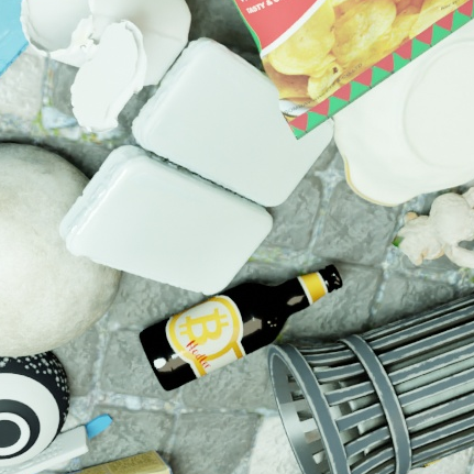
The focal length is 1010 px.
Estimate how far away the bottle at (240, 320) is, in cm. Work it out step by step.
Edges: (148, 363), (339, 272)
Physical size ≈ 18.5 cm
Size in the image = √((339 − 148)² + (363 − 272)²) = 212 px
Distance = focal length × physical size ÷ size in the image = 1010 × 18.5 ÷ 212 = 88.1 cm
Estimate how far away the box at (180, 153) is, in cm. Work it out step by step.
Edges: (253, 66), (108, 267)
Physical size ≈ 19.2 cm
Size in the image = √((253 − 108)² + (267 − 66)²) = 248 px
Distance = focal length × physical size ÷ size in the image = 1010 × 19.2 ÷ 248 = 78.2 cm
